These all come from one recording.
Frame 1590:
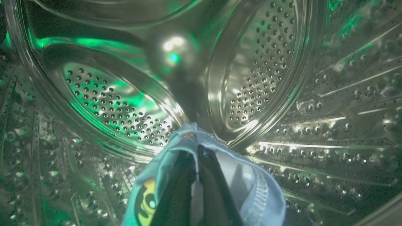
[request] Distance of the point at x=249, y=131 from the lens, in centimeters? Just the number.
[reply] 32
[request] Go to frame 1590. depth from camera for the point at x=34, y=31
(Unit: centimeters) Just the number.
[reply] 22
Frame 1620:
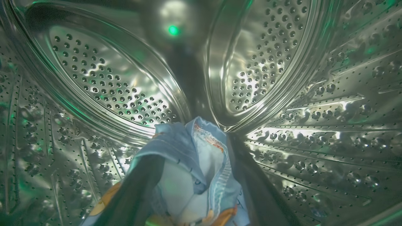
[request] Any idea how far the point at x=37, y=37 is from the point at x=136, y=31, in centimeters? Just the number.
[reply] 16
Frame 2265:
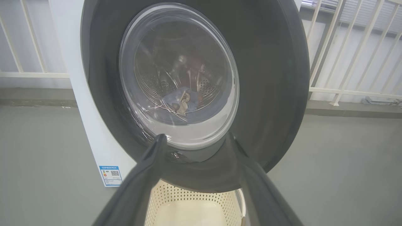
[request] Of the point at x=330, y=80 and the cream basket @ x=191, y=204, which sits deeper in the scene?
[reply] point at x=330, y=80
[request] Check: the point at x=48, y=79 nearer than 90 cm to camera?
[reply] no
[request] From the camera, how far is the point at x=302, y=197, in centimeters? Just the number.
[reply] 66
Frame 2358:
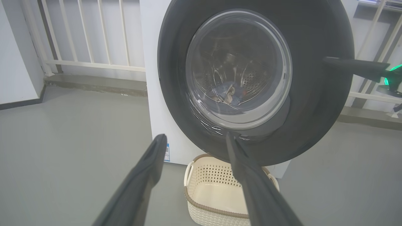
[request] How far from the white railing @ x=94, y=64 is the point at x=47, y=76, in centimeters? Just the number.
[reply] 62
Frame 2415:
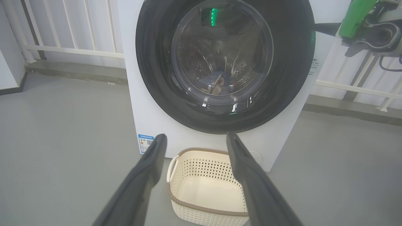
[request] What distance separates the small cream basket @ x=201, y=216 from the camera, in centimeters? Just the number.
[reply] 44
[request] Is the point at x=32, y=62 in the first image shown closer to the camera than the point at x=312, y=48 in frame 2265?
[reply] yes
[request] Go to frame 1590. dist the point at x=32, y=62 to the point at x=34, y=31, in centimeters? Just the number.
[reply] 5
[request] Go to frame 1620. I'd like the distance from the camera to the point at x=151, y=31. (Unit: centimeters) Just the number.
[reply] 24
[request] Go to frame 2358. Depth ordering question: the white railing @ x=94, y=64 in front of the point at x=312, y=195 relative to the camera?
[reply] no
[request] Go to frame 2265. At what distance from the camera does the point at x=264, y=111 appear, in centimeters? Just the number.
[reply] 25
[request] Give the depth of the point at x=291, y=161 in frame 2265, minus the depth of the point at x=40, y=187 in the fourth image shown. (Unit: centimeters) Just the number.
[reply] 27
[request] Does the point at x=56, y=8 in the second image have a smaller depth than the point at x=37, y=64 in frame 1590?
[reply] yes
